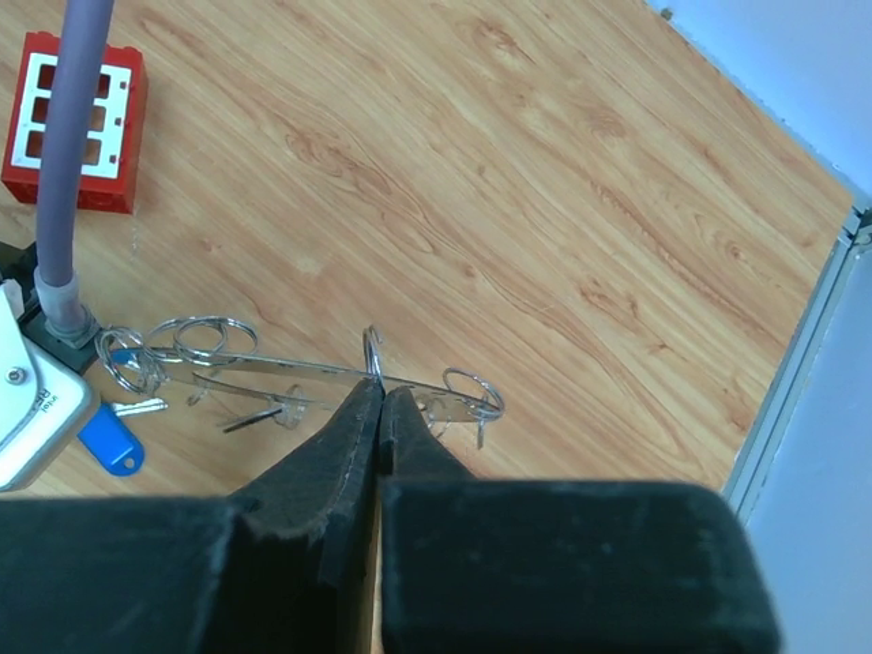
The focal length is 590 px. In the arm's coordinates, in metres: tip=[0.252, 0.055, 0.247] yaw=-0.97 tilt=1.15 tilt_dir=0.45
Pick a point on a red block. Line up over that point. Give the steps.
Red block: at (121, 91)
Spot straight below the gripper: (283, 440)
Offset right in the picture ≈ -0.110 m
Offset up in the picture ≈ 0.202 m
Picture right, in the arm's axes = (cos(yaw), sin(yaw)) = (cos(-0.97), sin(-0.97)) = (0.565, -0.825)
Picture up, in the arm's axes = (-sin(yaw), cos(yaw)) = (0.825, 0.565)
Move = offset right × picture right + offset up × picture up = -0.110 × (0.565, -0.825) + 0.202 × (0.825, 0.565) = (0.104, 0.205) m
Goal = tip + move = (0.252, 0.055) + (0.104, 0.205) = (0.356, 0.260) m
Length of the move = √(0.104² + 0.205²) = 0.230 m
Lined up before the move (within 0.02 m)? 0.230 ≥ 0.02, so no
